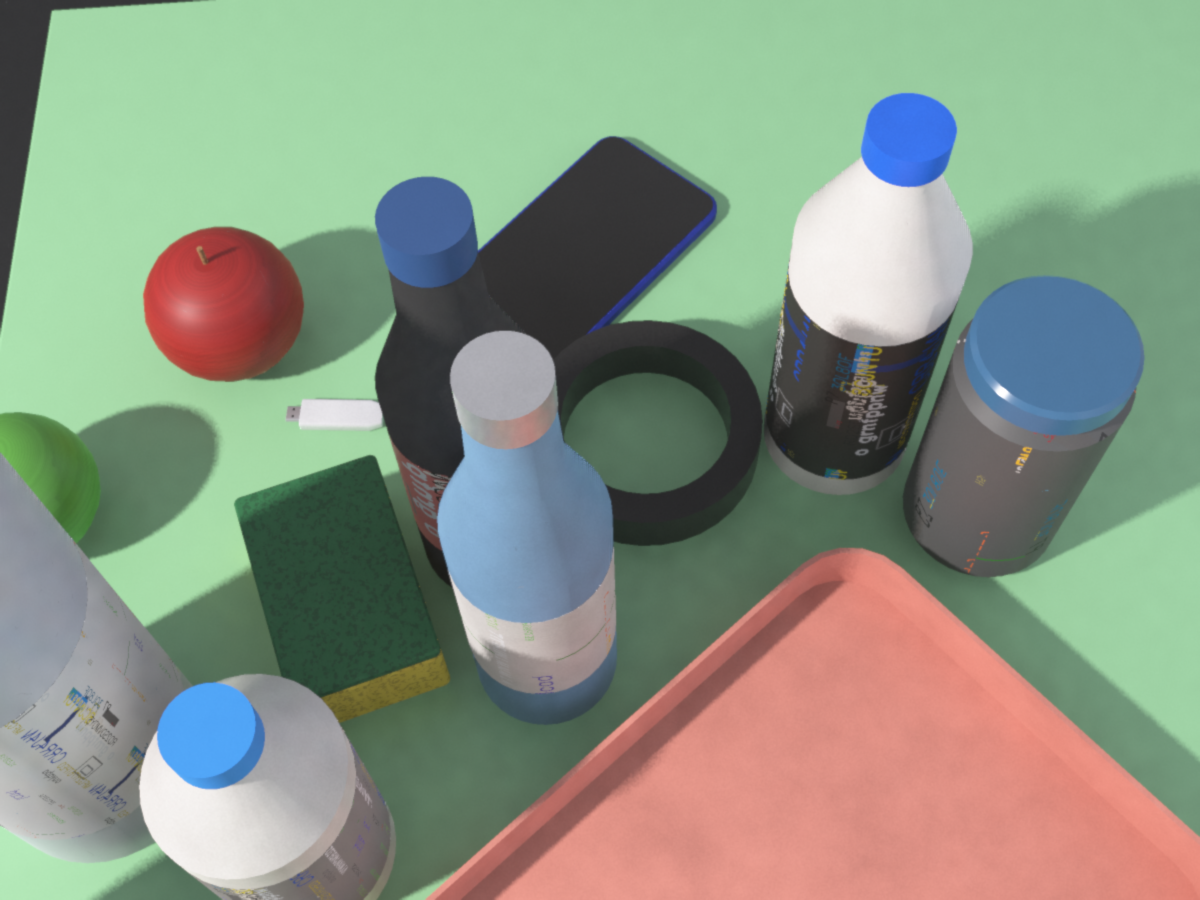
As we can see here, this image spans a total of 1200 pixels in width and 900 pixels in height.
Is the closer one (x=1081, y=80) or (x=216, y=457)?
(x=216, y=457)

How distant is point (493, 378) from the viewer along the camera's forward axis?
0.41m

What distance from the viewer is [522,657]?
1.730ft

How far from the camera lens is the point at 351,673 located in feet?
1.86

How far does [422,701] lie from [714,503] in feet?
0.49

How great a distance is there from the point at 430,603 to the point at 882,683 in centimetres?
19.6

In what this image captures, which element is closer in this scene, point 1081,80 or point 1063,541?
point 1063,541

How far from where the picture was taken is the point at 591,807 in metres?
0.58

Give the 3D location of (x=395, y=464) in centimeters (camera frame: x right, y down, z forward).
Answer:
(-9.4, 0.7, 65.8)

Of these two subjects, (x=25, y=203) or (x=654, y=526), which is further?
(x=25, y=203)

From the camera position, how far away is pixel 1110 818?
1.874ft

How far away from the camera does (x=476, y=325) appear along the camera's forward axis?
1.550 ft

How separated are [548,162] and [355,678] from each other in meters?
0.30

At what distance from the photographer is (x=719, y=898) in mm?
560

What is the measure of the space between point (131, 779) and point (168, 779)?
0.08 metres

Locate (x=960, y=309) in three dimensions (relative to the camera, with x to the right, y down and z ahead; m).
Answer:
(0.174, -0.068, 0.692)

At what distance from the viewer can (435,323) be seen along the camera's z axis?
0.46m
